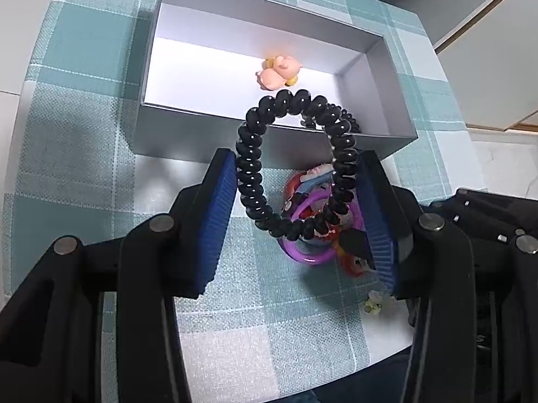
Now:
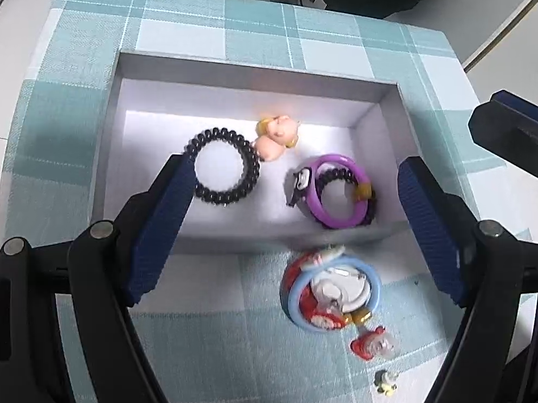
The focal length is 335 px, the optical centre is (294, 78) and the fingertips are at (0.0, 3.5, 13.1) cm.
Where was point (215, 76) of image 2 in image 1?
[238, 8]
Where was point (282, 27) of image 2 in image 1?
out of view
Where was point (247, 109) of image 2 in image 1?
[256, 47]
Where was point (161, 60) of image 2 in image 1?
out of view
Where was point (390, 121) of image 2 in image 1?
[375, 68]
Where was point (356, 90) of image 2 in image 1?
[350, 37]
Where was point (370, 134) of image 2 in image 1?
[356, 79]
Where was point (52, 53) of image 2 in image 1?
out of view
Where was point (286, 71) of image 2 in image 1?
[298, 11]
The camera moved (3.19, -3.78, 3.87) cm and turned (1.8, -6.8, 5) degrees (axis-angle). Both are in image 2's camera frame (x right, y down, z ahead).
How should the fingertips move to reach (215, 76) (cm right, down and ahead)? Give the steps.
In image 1: (238, 8)
Lens distortion: small
With the camera's turn undone = (238, 8) rotated by (-1.8, 6.8, -5) degrees = (273, 23)
Parallax in x = 273 - 215 = 58 px
Pixels from centre = 273 - 294 = -21 px
Depth = (focal length * move right - pixels from centre * move ahead) / parallax = (335 * 3.19 - (-21) * 3.87) / 58 = (1068.65 - (-81.27)) / 58 = 1149.92 / 58 = 19.8 cm
Right of the camera = (x - centre x) * depth / focal length = (215 - 294) * 19.8 / 335 = -4.7 cm
Down from the camera = (y - centre y) * depth / focal length = (76 - 78) * 19.8 / 335 = -0.1 cm
From the fingertips = (right, down, depth) - fingertips = (-4.7, -0.1, 19.8) - (0.0, 3.5, 13.1) = (-4.7, -3.6, 6.7) cm
Between the fingers? no
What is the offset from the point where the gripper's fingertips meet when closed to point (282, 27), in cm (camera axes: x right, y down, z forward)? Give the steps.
In image 1: out of view, so can't triangulate
Depth by eye ~ 31.0 cm
Right of the camera = (x - centre x) * depth / focal length = (282 - 294) * 31.0 / 335 = -1.1 cm
Down from the camera = (y - centre y) * depth / focal length = (27 - 78) * 31.0 / 335 = -4.7 cm
From the fingertips = (right, down, depth) - fingertips = (-1.1, -4.7, 31.0) - (0.0, 3.5, 13.1) = (-1.1, -8.2, 17.9) cm
Between the fingers? no
